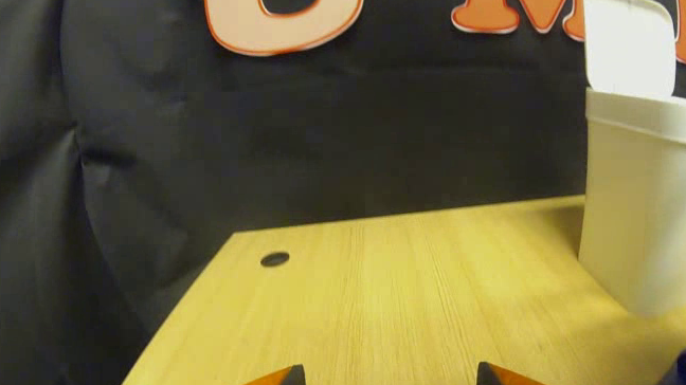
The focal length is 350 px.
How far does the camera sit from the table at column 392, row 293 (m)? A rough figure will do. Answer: Approx. 0.41 m.
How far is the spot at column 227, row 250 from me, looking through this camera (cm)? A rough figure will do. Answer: Approx. 62 cm.
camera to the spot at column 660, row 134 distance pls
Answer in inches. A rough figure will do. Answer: Approx. 9 in.
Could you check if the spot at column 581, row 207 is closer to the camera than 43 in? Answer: Yes.
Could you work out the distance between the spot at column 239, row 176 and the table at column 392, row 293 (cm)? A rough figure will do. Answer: Approx. 39 cm.
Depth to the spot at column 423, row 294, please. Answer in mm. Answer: Approx. 398 mm.
